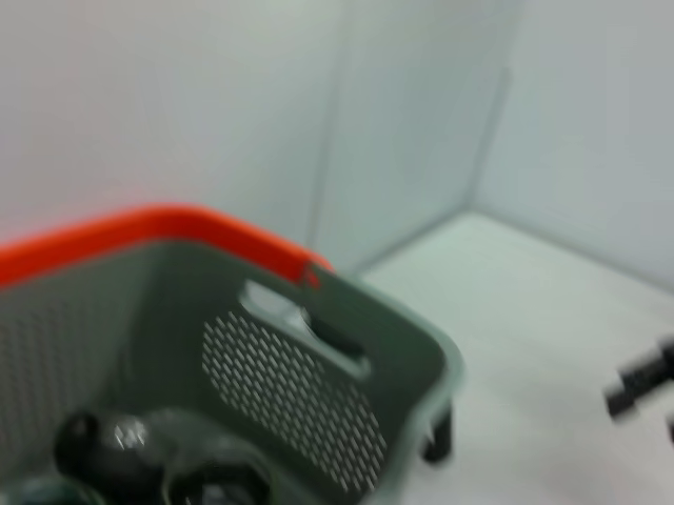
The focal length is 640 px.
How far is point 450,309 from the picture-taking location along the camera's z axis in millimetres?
721

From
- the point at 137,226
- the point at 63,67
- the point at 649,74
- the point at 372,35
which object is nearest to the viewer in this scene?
the point at 63,67

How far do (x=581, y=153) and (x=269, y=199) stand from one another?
473 millimetres

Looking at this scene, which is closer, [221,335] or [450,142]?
[221,335]

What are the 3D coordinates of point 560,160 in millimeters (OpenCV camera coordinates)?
(305, -127, 852)

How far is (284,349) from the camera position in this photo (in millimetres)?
455

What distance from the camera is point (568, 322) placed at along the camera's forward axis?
730 millimetres

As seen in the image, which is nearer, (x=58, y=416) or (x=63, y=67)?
(x=63, y=67)

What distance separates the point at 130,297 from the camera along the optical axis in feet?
1.500

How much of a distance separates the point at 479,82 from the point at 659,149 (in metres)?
0.229

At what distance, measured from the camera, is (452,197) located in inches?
34.80

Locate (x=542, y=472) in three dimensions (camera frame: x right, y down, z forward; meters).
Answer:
(0.176, 0.179, 0.535)

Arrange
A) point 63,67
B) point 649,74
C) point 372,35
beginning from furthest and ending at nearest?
1. point 649,74
2. point 372,35
3. point 63,67

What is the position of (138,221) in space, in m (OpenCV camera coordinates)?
(-0.129, -0.024, 0.435)

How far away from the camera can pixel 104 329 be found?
0.453m

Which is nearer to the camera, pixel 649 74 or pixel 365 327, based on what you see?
pixel 365 327

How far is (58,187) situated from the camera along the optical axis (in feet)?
1.291

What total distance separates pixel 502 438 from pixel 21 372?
0.387 meters

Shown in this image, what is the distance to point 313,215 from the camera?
2.066 ft

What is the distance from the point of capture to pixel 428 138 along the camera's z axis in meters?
0.750

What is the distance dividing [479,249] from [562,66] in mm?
250

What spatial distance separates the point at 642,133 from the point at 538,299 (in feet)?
0.787

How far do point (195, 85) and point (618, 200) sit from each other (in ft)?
1.983
